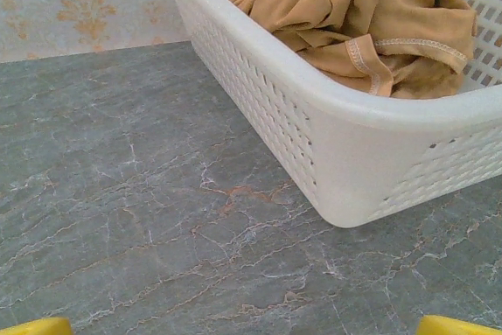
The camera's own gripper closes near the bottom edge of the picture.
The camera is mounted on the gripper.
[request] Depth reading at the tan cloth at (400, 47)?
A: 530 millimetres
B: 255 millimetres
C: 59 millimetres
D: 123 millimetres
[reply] B
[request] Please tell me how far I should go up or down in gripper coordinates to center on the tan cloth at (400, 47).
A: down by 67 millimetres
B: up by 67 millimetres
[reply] B
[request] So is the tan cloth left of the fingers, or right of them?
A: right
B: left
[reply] A
